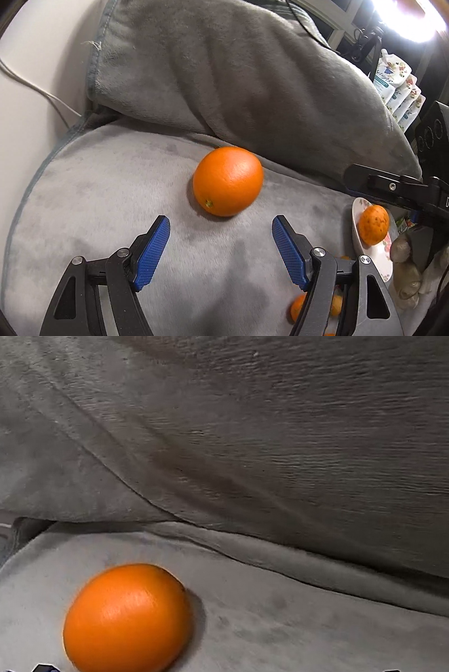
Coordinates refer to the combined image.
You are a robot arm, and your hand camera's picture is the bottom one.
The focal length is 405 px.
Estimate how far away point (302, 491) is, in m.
0.17
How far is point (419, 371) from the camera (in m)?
0.10
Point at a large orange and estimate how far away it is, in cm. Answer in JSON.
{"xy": [127, 631], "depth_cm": 20.0}
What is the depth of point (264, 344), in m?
0.12
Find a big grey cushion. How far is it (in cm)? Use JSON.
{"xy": [344, 345], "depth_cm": 10.4}
